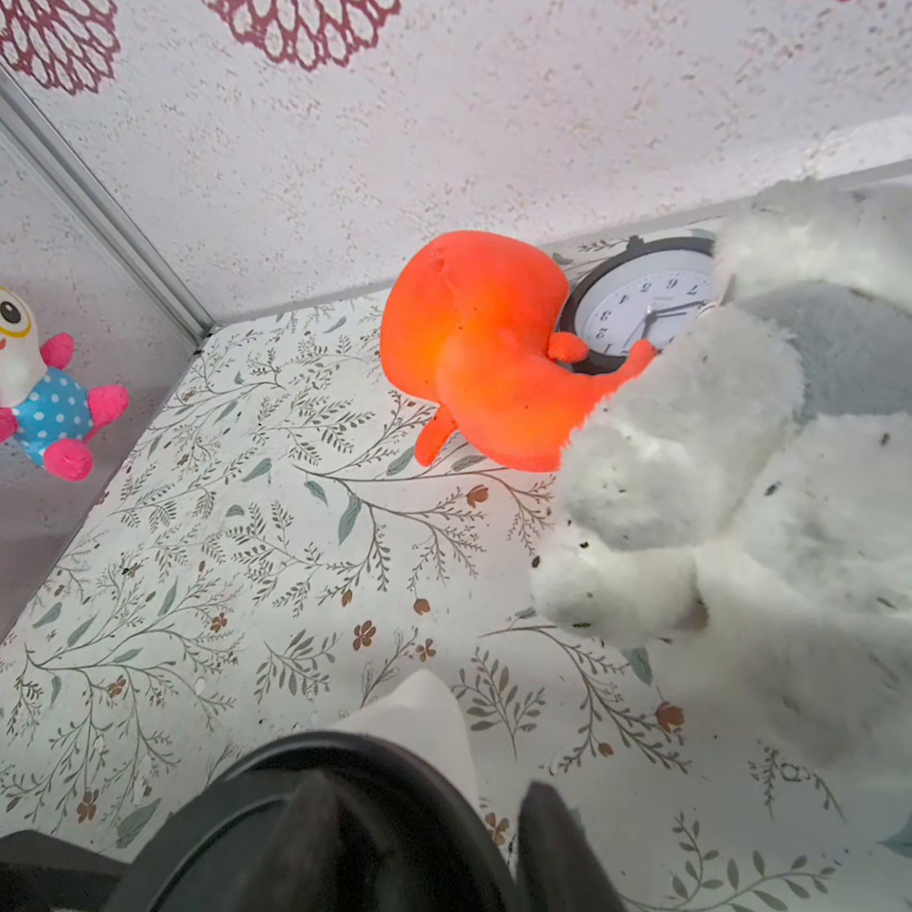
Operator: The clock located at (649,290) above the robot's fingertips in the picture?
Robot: Yes.
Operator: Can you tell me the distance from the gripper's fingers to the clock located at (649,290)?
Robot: Around 353 mm to the clock located at (649,290).
